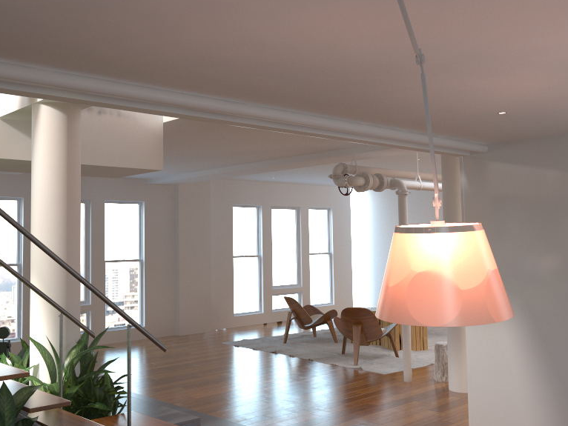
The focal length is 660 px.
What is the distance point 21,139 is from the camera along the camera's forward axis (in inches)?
202

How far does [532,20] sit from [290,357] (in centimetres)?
741

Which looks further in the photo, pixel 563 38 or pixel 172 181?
pixel 172 181

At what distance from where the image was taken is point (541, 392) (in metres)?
4.89

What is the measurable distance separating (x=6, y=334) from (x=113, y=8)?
4.19 metres

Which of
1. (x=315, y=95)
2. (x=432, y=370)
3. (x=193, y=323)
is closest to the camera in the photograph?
(x=315, y=95)

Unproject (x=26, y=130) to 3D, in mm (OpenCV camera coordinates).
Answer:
(-2018, -646, 5164)

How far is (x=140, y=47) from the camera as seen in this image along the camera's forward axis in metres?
2.52

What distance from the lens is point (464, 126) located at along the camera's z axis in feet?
14.4

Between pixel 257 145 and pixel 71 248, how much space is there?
340 centimetres

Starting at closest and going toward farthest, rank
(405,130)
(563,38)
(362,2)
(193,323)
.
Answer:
(362,2) < (563,38) < (405,130) < (193,323)

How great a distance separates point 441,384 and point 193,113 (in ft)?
16.4

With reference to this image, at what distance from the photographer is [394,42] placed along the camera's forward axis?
98.5 inches

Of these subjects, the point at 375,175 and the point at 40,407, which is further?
the point at 375,175

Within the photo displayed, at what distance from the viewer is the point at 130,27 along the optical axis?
2287mm

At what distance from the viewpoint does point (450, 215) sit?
22.8 ft

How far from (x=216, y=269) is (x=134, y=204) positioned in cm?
201

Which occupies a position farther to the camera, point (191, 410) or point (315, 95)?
point (191, 410)

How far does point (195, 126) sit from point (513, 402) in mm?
3657

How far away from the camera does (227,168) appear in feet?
31.5

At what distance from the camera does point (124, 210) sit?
11.2 m

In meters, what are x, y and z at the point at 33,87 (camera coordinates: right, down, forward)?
(-1.11, -0.56, 2.91)

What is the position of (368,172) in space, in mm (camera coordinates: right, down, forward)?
(944, -449, 7352)
